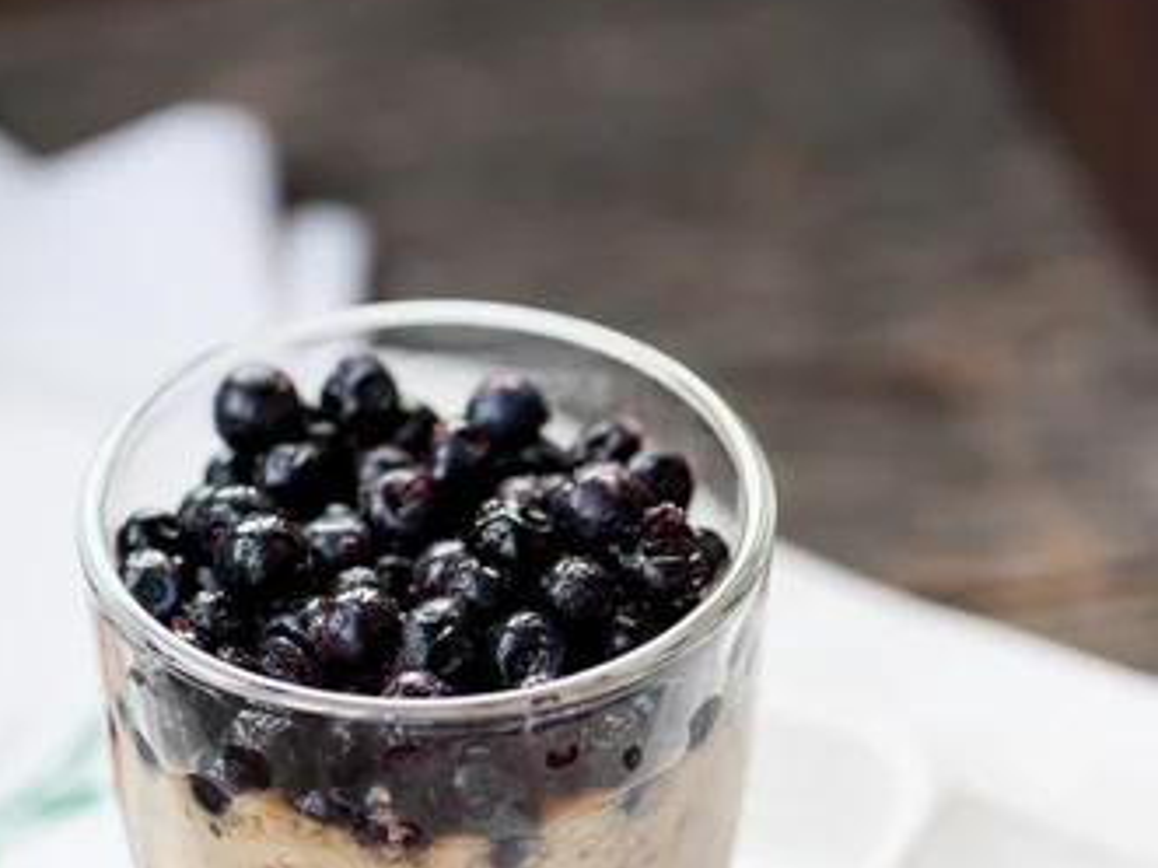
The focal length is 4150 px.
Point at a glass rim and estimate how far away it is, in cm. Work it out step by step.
Location: (442, 705)
Endpoints: (78, 537), (771, 502)
Apparent span = sqrt((771 - 78)^2 + (537 - 502)^2) = 694 px
Real span ≈ 7.8 cm
Distance = focal length * real span / apparent span = 4150 * 7.8 / 694 = 46.6 cm
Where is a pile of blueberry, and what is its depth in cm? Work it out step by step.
Location: (418, 537)
Endpoints: (117, 537), (725, 551)
Apparent span = sqrt((725 - 117)^2 + (551 - 537)^2) = 608 px
Real span ≈ 6.9 cm
Distance = focal length * real span / apparent span = 4150 * 6.9 / 608 = 47.1 cm
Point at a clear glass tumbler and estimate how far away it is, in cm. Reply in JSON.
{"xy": [439, 834], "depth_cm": 45.2}
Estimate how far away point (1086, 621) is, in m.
0.61
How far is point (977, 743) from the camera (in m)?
0.57
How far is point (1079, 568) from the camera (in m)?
0.62
